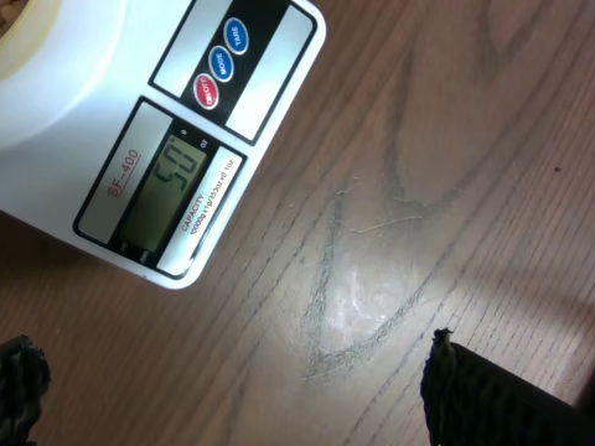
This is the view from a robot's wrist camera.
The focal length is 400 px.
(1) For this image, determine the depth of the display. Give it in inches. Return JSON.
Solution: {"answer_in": 7.3}
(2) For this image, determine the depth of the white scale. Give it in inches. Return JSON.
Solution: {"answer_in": 7.1}
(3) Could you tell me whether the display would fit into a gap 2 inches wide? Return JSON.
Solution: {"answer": true}
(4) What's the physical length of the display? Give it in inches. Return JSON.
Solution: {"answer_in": 2.1}
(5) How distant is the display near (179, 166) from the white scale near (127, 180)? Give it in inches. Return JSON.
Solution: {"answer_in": 0.9}
